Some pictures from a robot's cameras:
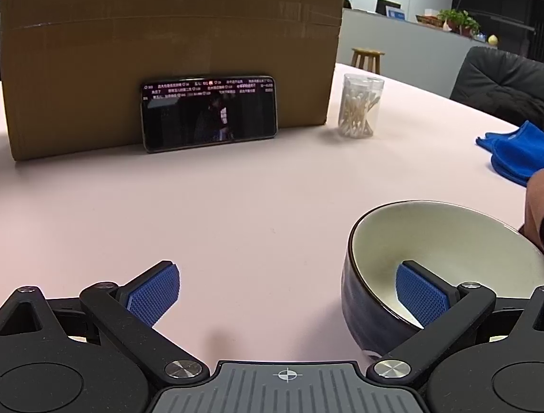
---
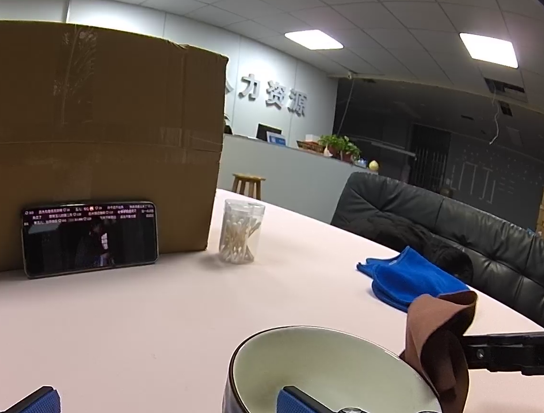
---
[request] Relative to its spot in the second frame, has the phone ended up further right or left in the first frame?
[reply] right
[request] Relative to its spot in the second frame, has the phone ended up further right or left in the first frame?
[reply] right
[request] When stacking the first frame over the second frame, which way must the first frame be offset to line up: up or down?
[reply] down
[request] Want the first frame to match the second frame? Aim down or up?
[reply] up
